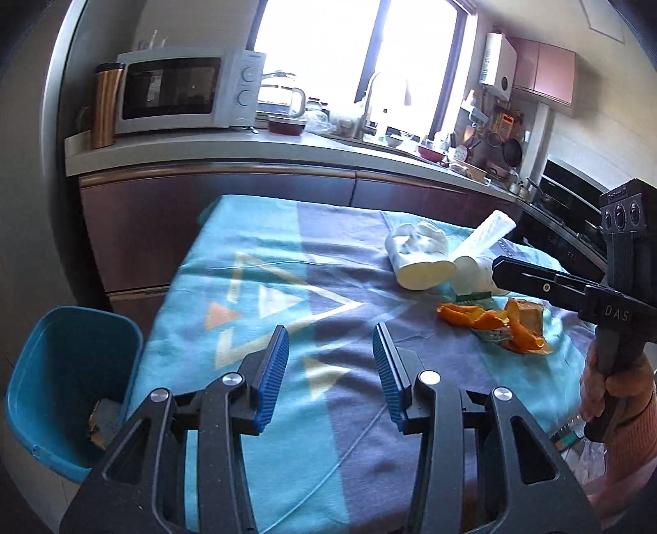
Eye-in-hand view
Q: How far is the crushed white cup at (419, 257) to the brown package at (528, 314)? Spell it out.
A: eighteen centimetres
Q: I'd like the distance from the camera to the flat white wrapper at (489, 234). Spell it out.
A: thirty centimetres
Q: which is deeper the microwave at (185, 93) or the small green wrapper at (474, 297)
A: the microwave
Q: For this image, is the crushed white cup at (419, 257) less than 20 centimetres away from the camera?
A: no
Q: how far the small green wrapper at (474, 297) from the point at (533, 210)
Spell it out.
A: one hundred fifty-five centimetres
Q: camera to the point at (214, 377) distance pls
Spell it out.
A: fifteen centimetres
Q: How far is the brown package at (528, 314) from me, looking through this camera? Spell it out.
A: twenty-six centimetres
